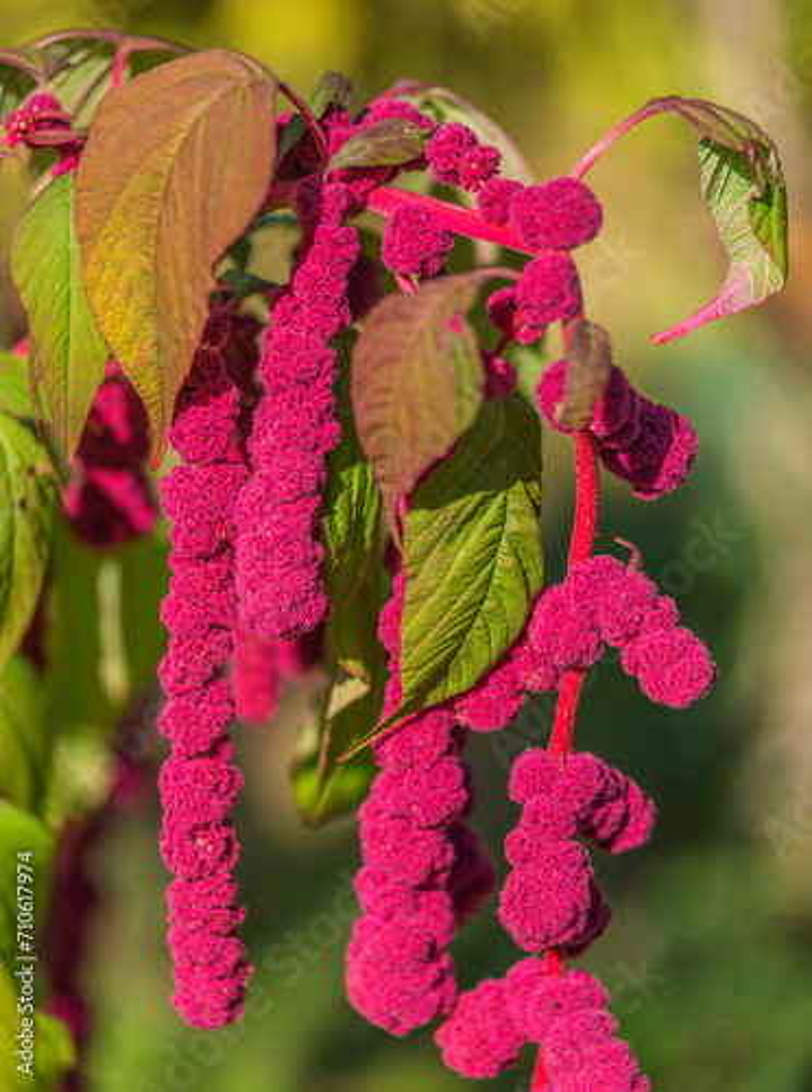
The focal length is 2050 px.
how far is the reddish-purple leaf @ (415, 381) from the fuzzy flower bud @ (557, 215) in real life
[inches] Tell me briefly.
I get 2.1 inches.
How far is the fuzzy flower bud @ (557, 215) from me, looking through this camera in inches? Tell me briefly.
I'd say 19.0 inches.
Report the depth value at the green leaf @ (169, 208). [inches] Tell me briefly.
Roughly 19.4 inches from the viewpoint.
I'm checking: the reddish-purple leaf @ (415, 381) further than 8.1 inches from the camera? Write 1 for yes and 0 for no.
1
